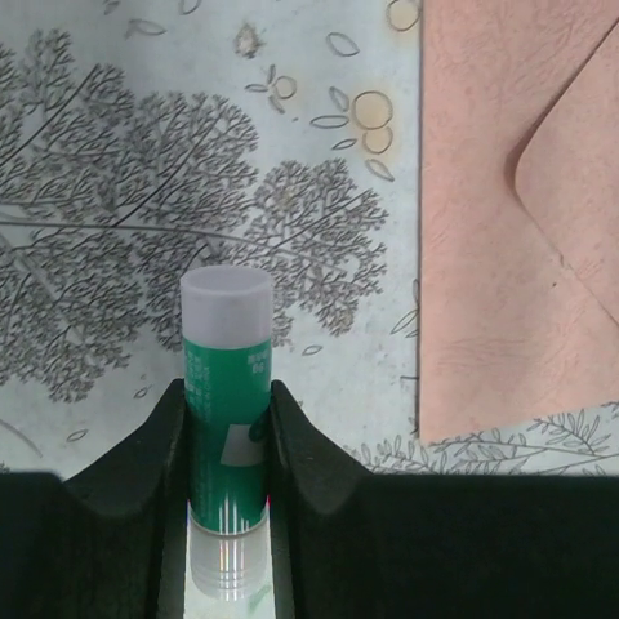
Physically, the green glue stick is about 6.2 centimeters in length.
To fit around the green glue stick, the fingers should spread 1.8 centimeters.
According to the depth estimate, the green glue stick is 10.9 centimeters from the camera.
